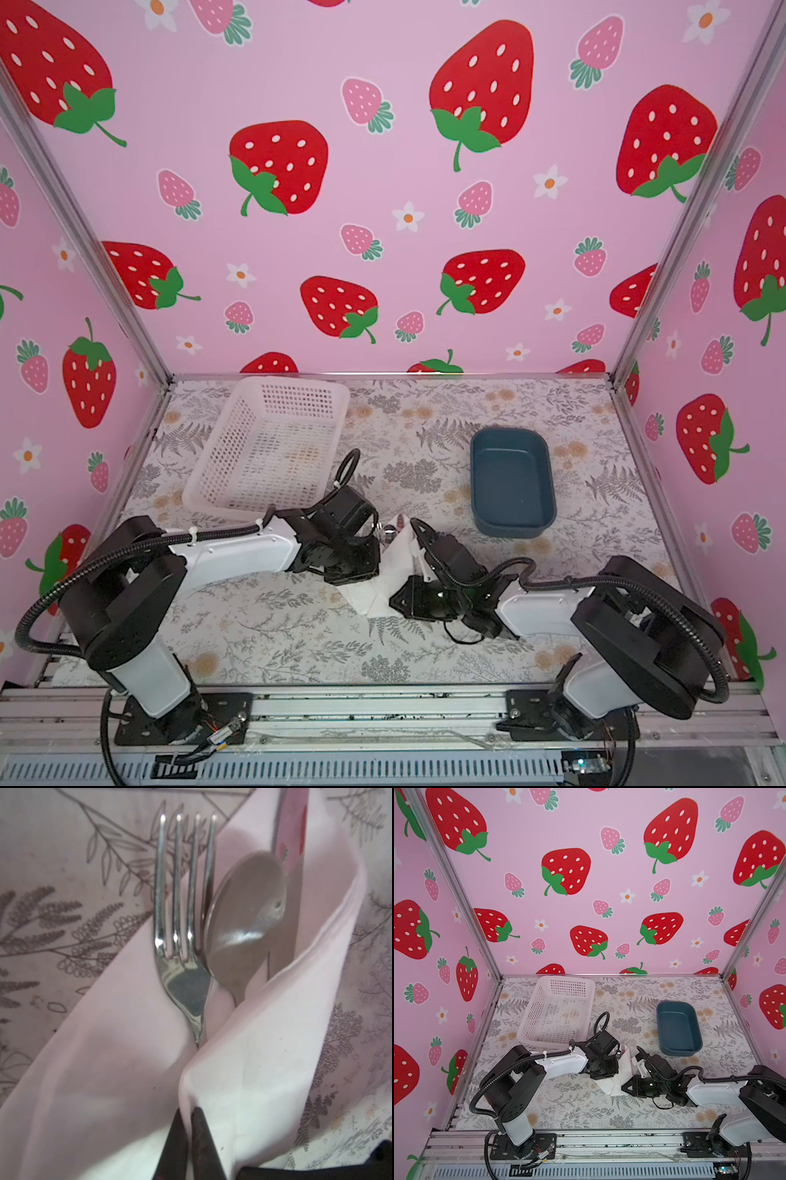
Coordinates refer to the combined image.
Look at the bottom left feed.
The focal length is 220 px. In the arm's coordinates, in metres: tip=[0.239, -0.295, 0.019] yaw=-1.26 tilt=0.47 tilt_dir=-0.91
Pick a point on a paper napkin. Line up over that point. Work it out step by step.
Paper napkin: at (107, 1094)
Going straight down, the gripper lands at: (178, 1102)
Offset right in the picture: about -0.030 m
Offset up in the picture: about 0.018 m
Picture right, in the arm's axes = (cos(yaw), sin(yaw)) = (cos(-1.26), sin(-1.26)) = (0.306, -0.952)
Picture up, in the arm's axes = (-sin(yaw), cos(yaw)) = (0.952, 0.306)
Move = offset right * picture right + offset up * picture up = -0.030 * (0.306, -0.952) + 0.018 * (0.952, 0.306) = (0.008, 0.034) m
Target = tip + move = (0.239, -0.295) + (0.008, 0.034) = (0.247, -0.261) m
Distance to move = sqrt(0.008^2 + 0.034^2) = 0.035 m
Lined up already (within 0.02 m)? 0.035 >= 0.02, so no
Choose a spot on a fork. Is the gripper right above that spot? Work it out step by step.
Fork: at (184, 984)
Going straight down, the gripper lands at: (178, 1102)
Offset right in the picture: about 0.003 m
Offset up in the picture: about 0.054 m
Picture right, in the arm's axes = (cos(yaw), sin(yaw)) = (cos(-1.26), sin(-1.26)) = (0.306, -0.952)
Picture up, in the arm's axes = (-sin(yaw), cos(yaw)) = (0.952, 0.306)
Move = offset right * picture right + offset up * picture up = 0.003 * (0.306, -0.952) + 0.054 * (0.952, 0.306) = (0.052, 0.014) m
Target = tip + move = (0.239, -0.295) + (0.052, 0.014) = (0.291, -0.281) m
Distance to move = sqrt(0.052^2 + 0.014^2) = 0.054 m
Lined up (within 0.02 m)? 0.054 >= 0.02, so no
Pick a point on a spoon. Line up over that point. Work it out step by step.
Spoon: at (245, 917)
Going straight down, the gripper lands at: (178, 1102)
Offset right in the picture: about 0.025 m
Offset up in the picture: about 0.077 m
Picture right, in the arm's axes = (cos(yaw), sin(yaw)) = (cos(-1.26), sin(-1.26)) = (0.306, -0.952)
Picture up, in the arm's axes = (-sin(yaw), cos(yaw)) = (0.952, 0.306)
Move = offset right * picture right + offset up * picture up = 0.025 * (0.306, -0.952) + 0.077 * (0.952, 0.306) = (0.081, 0.000) m
Target = tip + move = (0.239, -0.295) + (0.081, 0.000) = (0.320, -0.295) m
Distance to move = sqrt(0.081^2 + 0.000^2) = 0.081 m
Lined up already (within 0.02 m)? 0.081 >= 0.02, so no
